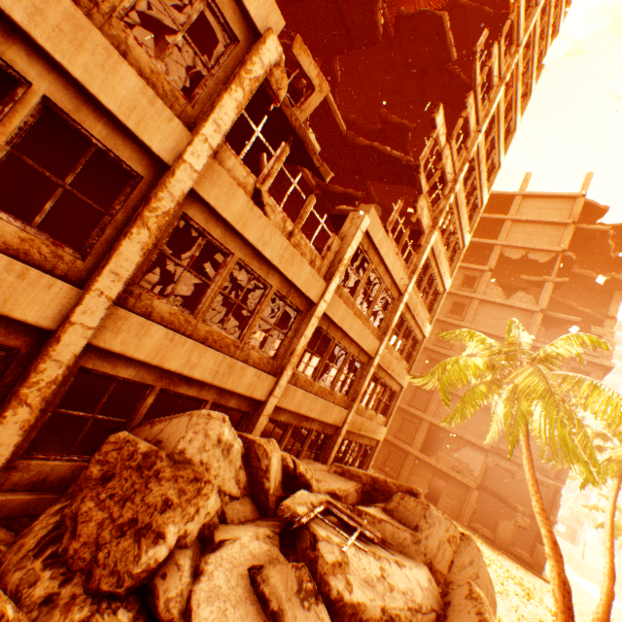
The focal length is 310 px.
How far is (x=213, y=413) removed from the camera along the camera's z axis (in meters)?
5.00

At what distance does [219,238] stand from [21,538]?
5.20 metres

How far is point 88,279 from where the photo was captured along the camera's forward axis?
4660 millimetres

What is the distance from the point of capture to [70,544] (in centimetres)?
367

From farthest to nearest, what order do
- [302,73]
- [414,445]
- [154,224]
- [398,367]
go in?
[414,445]
[398,367]
[302,73]
[154,224]

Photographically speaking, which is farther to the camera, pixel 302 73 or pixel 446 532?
pixel 302 73

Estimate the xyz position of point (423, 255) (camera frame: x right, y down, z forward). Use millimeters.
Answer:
(4921, -2450, 13633)

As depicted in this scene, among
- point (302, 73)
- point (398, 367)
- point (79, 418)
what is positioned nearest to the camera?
point (79, 418)

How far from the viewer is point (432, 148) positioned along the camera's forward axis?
20859 millimetres

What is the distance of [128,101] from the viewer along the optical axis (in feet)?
14.3

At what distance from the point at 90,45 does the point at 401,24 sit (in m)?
17.0

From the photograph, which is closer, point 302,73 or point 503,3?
point 302,73

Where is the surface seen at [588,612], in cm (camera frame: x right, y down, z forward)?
(1559, 1695, 1747)

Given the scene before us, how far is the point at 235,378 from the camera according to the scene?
286 inches

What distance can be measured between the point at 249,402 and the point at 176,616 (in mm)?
4654

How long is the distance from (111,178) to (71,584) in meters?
8.44

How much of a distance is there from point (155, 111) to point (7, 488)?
599 cm

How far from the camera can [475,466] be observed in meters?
44.7

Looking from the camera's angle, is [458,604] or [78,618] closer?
[78,618]

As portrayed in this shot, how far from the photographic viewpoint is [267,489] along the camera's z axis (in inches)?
246

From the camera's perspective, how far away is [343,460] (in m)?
13.5

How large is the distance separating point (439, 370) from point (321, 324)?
9.70 meters

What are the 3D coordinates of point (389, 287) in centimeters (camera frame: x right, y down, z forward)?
(311, -95, 1238)
